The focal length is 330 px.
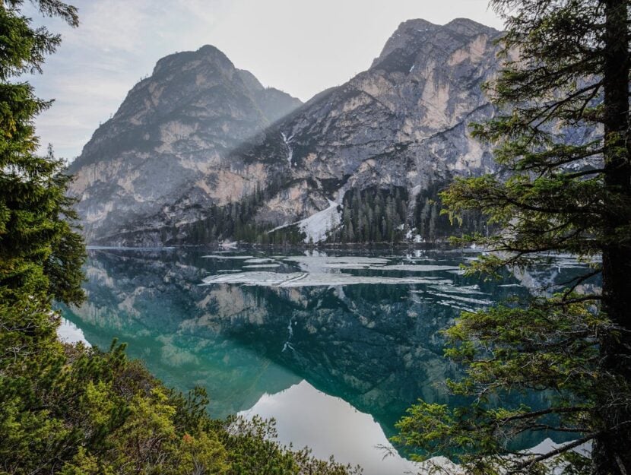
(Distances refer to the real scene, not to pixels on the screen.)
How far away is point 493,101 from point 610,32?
5.98ft

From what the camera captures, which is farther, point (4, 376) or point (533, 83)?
point (533, 83)

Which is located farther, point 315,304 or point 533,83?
point 315,304

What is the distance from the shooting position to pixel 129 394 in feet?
32.6

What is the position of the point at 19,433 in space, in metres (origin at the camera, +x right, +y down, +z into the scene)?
(-3.72, 2.47, 4.09)

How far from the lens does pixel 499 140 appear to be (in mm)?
6668

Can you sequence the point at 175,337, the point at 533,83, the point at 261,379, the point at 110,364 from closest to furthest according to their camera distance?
1. the point at 533,83
2. the point at 110,364
3. the point at 261,379
4. the point at 175,337

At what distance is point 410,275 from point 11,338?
191ft

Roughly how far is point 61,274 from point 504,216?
19293 millimetres

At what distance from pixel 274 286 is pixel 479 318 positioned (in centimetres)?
4747

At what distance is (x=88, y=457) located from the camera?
496 centimetres

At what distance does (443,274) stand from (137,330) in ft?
160

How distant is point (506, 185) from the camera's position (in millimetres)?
5590

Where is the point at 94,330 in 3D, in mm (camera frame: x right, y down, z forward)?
(-22594, 9489, 33281)

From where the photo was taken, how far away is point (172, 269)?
7938 centimetres

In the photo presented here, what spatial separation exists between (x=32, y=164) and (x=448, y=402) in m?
20.6

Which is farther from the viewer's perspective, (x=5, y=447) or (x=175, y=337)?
(x=175, y=337)

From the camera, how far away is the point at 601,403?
178 inches

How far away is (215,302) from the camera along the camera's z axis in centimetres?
4316

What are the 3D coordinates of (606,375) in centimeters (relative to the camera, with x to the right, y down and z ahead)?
(407, 194, 456)

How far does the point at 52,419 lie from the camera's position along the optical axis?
4.98 meters

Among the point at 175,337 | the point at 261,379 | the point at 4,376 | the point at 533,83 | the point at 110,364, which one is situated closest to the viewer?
the point at 4,376

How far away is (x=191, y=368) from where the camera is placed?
24219 mm
